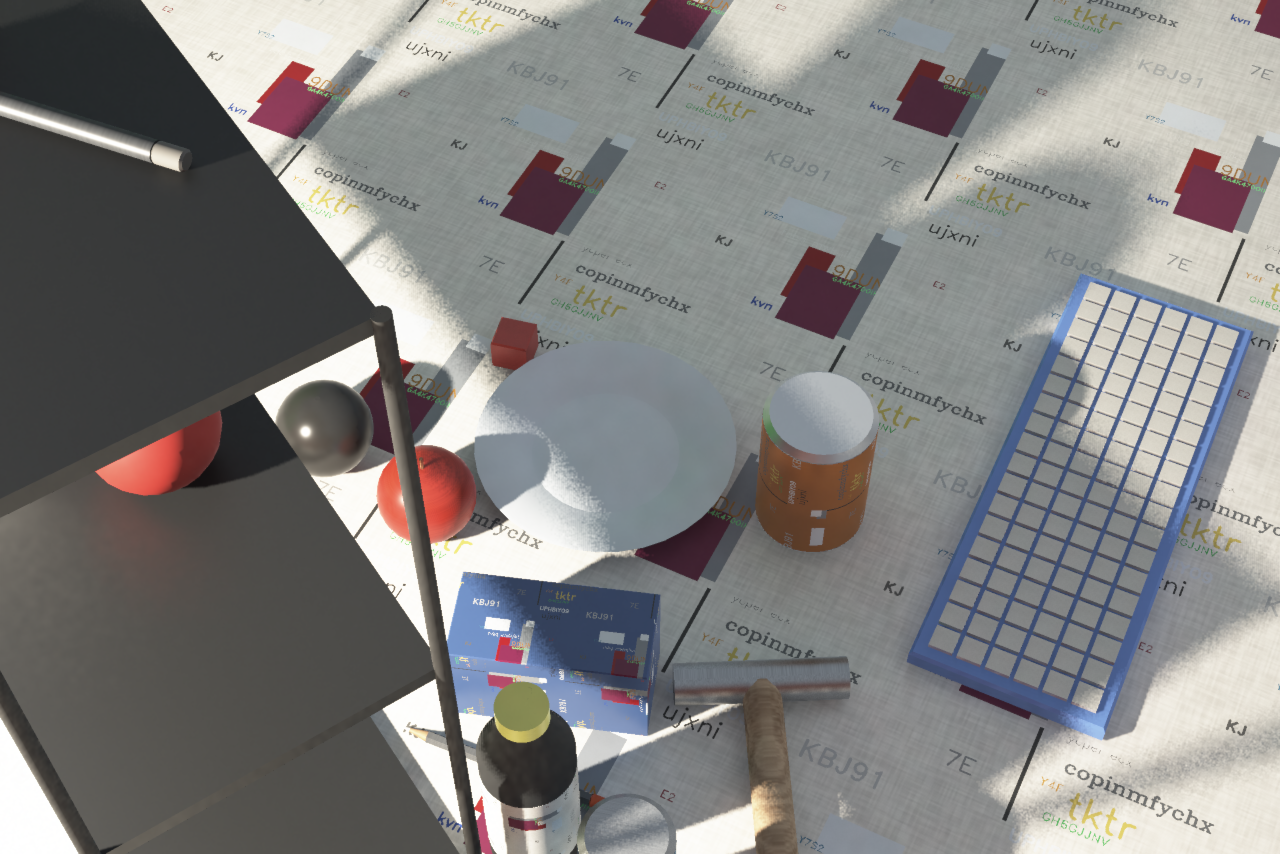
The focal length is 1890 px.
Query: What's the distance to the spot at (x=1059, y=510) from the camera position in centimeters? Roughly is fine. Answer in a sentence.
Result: The camera sees the spot at (x=1059, y=510) at a depth of 127 cm.
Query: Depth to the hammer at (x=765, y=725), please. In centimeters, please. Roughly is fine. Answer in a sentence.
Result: From the look of it, the hammer at (x=765, y=725) is 116 cm from the camera.
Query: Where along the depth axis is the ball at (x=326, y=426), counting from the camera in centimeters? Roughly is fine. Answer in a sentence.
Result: From the viewpoint of this photo, the ball at (x=326, y=426) is 126 cm away.
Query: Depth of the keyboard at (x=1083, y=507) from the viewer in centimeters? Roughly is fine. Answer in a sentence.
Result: From where the picture was taken, the keyboard at (x=1083, y=507) is about 127 cm away.
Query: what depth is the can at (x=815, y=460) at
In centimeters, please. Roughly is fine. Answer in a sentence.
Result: From the lens, the can at (x=815, y=460) is about 118 cm away.
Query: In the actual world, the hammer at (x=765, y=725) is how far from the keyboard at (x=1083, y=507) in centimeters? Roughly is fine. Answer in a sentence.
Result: Measured in 3D, the distance from the hammer at (x=765, y=725) to the keyboard at (x=1083, y=507) is 28 cm.
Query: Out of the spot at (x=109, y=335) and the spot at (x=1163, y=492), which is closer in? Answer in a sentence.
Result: From the camera's viewpoint, the closer of the spot at (x=109, y=335) and the spot at (x=1163, y=492) is the spot at (x=109, y=335).
